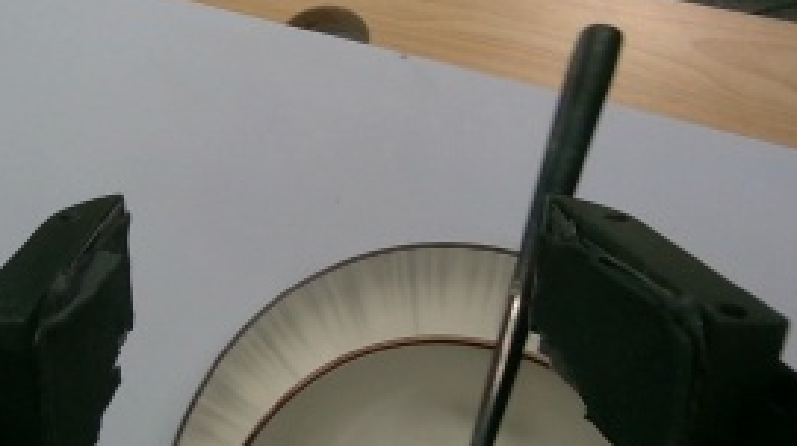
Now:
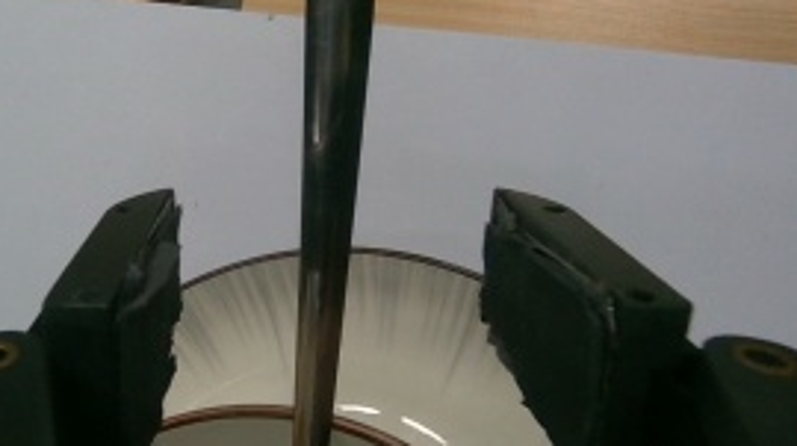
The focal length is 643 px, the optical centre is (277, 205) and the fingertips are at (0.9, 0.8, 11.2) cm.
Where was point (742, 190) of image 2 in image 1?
[785, 248]
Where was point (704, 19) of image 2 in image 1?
[759, 111]
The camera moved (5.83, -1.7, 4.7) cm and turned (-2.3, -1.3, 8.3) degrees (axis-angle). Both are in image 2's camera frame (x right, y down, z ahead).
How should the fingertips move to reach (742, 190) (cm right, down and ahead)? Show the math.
Match in image 1: (785, 248)
Lens distortion: small
Without the rotation = (785, 248) rotated by (2.3, 1.3, -8.3) degrees = (808, 147)
Parallax in x = 808 - 742 = 66 px
Pixels from centre = 808 - 277 = 531 px
Depth = (focal length * move right - pixels from centre * move ahead) / parallax = (643 * 5.83 - 531 * 4.7) / 66 = (3748.69 - 2495.7) / 66 = 1252.99 / 66 = 19.0 cm
Right of the camera = (x - centre x) * depth / focal length = (742 - 277) * 19.0 / 643 = 13.7 cm
Down from the camera = (y - centre y) * depth / focal length = (190 - 205) * 19.0 / 643 = -0.4 cm
From the fingertips = (right, down, depth) - fingertips = (13.7, -0.4, 19.0) - (0.9, 0.8, 11.2) = (12.8, -1.2, 7.8) cm
Would the fingertips close on that exact spot? no
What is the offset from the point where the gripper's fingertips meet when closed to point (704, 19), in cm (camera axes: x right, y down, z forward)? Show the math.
Match in image 1: (759, 111)
Lens distortion: small
Without the rotation = (759, 111) rotated by (2.3, 1.3, -8.3) degrees = (765, 11)
Parallax in x = 765 - 704 = 61 px
Pixels from centre = 765 - 277 = 488 px
Depth = (focal length * move right - pixels from centre * move ahead) / parallax = (643 * 5.83 - 488 * 4.7) / 61 = (3748.69 - 2293.6) / 61 = 1455.09 / 61 = 23.9 cm
Right of the camera: about 16.0 cm
Down from the camera: about -7.0 cm
From the fingertips = (right, down, depth) - fingertips = (16.0, -7.0, 23.9) - (0.9, 0.8, 11.2) = (15.1, -7.8, 12.7) cm
Would the fingertips close on that exact spot? no
